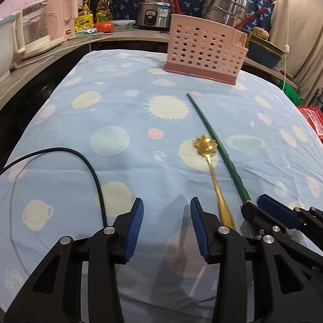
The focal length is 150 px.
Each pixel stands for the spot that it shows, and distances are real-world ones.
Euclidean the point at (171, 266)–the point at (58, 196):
5 inches
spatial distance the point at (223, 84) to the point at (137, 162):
11 inches
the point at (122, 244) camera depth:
3 inches
